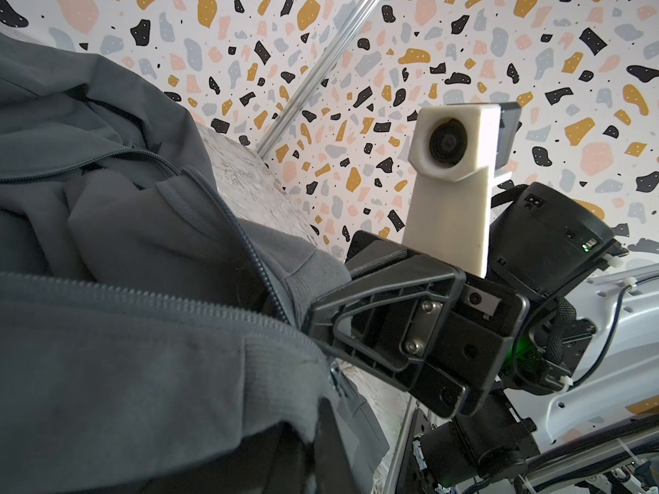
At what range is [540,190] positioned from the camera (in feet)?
0.650

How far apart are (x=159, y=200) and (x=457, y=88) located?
791 millimetres

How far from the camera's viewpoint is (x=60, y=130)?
0.218 metres

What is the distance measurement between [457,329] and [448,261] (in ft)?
0.112

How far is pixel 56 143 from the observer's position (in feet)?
0.681

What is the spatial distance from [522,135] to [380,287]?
2.412ft

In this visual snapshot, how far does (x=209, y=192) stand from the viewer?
0.102 metres

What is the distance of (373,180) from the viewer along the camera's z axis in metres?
0.774

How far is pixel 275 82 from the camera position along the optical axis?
0.749 meters

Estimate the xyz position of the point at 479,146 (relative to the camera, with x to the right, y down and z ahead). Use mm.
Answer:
(66, -41, 131)

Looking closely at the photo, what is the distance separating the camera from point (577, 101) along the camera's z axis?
0.647 meters

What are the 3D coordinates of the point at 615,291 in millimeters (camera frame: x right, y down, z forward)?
(244, 36, 257)

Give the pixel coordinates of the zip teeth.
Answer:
(165,301)

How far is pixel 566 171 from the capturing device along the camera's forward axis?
2.129 ft

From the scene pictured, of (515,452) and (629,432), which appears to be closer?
(515,452)

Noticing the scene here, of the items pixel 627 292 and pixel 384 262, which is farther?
pixel 627 292

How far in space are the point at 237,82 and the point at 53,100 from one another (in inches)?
19.74

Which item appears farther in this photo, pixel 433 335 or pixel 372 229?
pixel 372 229
